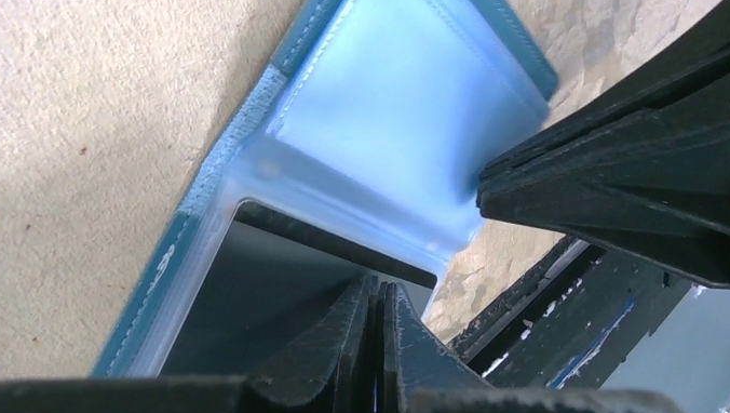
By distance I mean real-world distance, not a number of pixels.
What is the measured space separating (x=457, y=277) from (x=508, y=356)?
7.2cm

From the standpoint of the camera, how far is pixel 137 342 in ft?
0.396

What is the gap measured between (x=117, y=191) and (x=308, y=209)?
4.6 cm

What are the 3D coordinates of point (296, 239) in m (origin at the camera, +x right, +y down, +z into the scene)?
(-0.019, 0.009, 0.132)

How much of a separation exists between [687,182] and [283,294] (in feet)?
0.387

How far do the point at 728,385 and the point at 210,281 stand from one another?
0.756 meters

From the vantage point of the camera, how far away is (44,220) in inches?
4.17

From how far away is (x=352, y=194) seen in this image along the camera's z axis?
13.7 centimetres

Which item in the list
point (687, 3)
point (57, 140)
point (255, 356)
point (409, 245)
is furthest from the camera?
point (687, 3)

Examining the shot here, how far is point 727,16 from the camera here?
10.8 centimetres

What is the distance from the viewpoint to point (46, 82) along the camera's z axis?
9.9cm

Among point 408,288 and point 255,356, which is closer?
point 255,356

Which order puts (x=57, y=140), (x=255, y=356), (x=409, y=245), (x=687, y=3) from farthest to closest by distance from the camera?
(x=687, y=3) > (x=409, y=245) > (x=255, y=356) > (x=57, y=140)

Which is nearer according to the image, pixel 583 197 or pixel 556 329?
pixel 583 197

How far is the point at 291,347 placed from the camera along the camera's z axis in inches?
3.55

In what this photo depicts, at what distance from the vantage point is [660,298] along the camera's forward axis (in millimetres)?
329

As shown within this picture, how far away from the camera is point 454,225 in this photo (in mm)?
165

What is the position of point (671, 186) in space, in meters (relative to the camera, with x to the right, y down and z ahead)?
(0.087, -0.006, 0.125)

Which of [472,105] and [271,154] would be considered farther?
[472,105]

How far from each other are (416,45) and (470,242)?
82 millimetres

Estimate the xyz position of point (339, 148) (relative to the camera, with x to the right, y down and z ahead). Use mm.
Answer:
(-7, -16, 127)

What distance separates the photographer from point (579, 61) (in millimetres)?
195

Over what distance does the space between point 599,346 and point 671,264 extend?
0.184 metres
